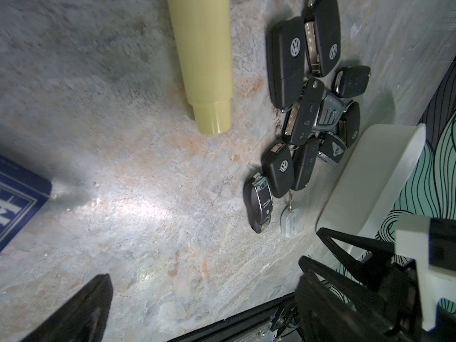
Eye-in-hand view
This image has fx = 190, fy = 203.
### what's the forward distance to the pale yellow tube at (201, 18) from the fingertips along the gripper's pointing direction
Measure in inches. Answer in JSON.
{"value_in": 2.1}

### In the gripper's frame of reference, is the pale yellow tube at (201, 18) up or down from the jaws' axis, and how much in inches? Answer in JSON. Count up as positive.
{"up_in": 4.3}

